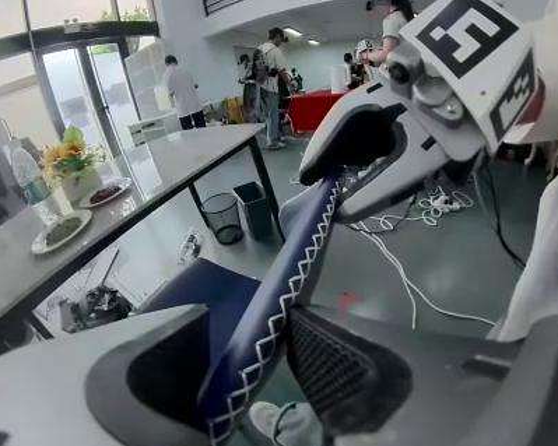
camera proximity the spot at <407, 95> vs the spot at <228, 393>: the spot at <228, 393>
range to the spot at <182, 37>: 3.195 metres
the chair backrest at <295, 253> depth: 0.121 metres
